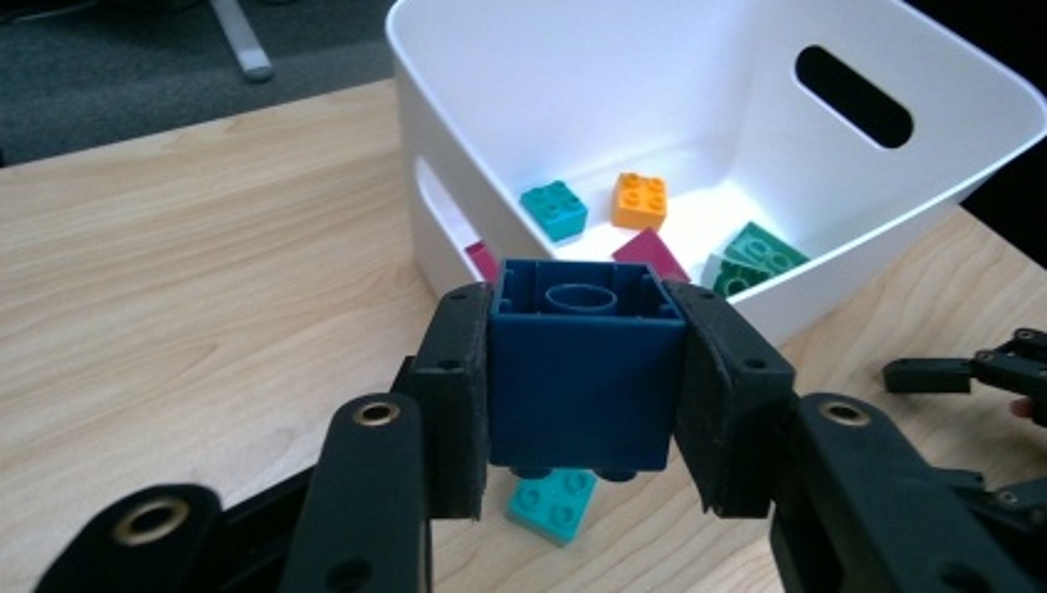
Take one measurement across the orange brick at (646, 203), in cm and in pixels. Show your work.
Physical span ≈ 3.4 cm
Edge pixels: (612, 199), (666, 206)
Span in the image = √((666 − 612)² + (206 − 199)²) = 54 px
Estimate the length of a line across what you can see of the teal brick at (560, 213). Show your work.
Physical span ≈ 3.9 cm
Edge pixels: (538, 187), (577, 234)
Span in the image = √((577 − 538)² + (234 − 187)²) = 61 px
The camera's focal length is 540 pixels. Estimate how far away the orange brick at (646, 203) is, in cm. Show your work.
Depth = focal length × physical span ÷ span in the image = 540 × 3.4 ÷ 54 = 34.0 cm
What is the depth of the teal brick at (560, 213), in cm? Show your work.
Depth = focal length × physical span ÷ span in the image = 540 × 3.9 ÷ 61 = 34.5 cm
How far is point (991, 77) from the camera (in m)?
0.250
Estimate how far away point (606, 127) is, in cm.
35.1
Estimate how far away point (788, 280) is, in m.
0.159
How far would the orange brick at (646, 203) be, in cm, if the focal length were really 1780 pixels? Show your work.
Depth = focal length × physical span ÷ span in the image = 1780 × 3.4 ÷ 54 = 112.1 cm
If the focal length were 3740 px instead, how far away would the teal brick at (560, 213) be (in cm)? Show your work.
Depth = focal length × physical span ÷ span in the image = 3740 × 3.9 ÷ 61 = 239.1 cm
